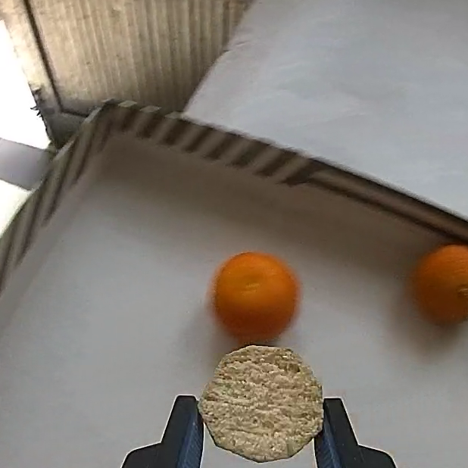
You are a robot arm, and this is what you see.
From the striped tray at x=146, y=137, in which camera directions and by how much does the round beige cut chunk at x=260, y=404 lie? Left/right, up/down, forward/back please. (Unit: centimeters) right by 5.1, down by 10.1 and back by 8.8
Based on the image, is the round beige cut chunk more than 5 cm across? No
